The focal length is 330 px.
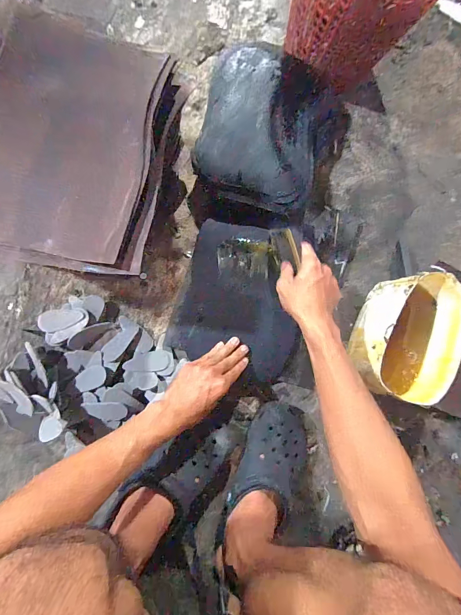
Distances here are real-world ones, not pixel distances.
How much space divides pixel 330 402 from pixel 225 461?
0.214 m

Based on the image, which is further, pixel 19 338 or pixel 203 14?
pixel 203 14

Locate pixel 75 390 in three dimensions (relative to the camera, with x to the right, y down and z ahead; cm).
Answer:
(-24.5, 13.1, 51.4)

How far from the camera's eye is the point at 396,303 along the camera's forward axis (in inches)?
19.22

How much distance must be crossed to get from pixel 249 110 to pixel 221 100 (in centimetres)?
5.1

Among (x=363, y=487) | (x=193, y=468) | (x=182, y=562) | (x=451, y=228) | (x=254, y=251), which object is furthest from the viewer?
(x=451, y=228)

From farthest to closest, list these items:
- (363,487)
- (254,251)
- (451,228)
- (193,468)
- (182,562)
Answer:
1. (451,228)
2. (254,251)
3. (193,468)
4. (182,562)
5. (363,487)

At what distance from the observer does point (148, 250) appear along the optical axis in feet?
1.898

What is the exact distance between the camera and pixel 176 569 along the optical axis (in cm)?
41.7

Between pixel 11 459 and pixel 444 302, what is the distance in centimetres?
72.1

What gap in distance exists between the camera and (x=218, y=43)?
620 millimetres

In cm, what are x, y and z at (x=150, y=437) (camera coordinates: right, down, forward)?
(-10.0, 16.2, 40.7)

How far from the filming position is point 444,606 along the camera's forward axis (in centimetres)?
17.4

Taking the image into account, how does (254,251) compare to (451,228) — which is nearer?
(254,251)

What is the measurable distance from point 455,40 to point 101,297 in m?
0.883

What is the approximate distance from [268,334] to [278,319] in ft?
0.109

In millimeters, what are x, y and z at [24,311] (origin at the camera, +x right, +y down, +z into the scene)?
(-335, 7, 530)

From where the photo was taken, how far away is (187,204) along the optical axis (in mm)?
587

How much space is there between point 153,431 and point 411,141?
0.694 metres

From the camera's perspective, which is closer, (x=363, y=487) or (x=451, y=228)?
(x=363, y=487)

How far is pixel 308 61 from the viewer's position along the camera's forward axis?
1.722 ft

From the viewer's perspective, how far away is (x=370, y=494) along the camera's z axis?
13.31 inches

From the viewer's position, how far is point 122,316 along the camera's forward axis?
0.553 meters
